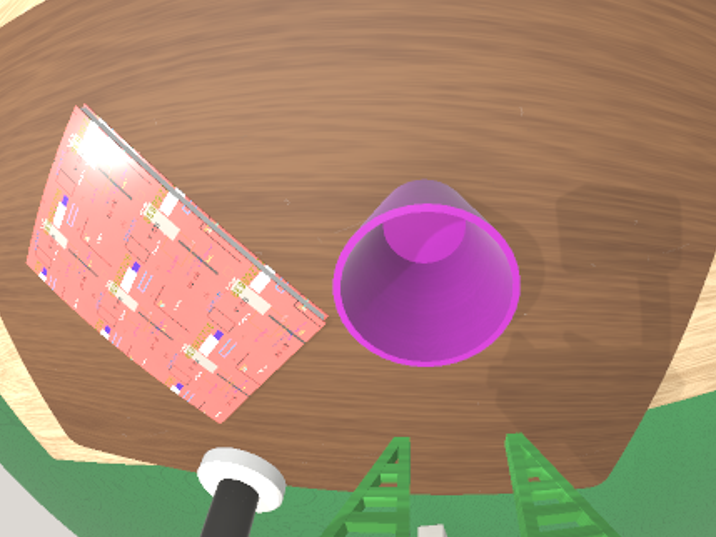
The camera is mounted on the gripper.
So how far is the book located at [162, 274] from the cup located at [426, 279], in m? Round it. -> 0.17
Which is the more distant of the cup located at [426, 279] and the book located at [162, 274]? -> book
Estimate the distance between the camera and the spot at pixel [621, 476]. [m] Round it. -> 1.65
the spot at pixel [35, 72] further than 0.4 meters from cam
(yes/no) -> no
